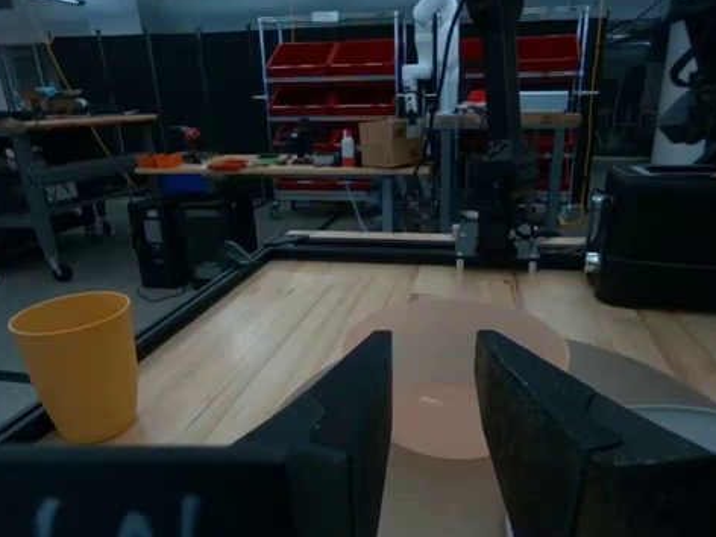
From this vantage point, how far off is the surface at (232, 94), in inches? 201.4 in
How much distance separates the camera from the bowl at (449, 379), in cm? 42.9 cm
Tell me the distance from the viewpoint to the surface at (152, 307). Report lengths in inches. 119.2 in
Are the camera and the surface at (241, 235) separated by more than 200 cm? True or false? true
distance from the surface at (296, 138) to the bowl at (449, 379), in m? 3.264 m
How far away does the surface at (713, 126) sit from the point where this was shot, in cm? 50.7 cm
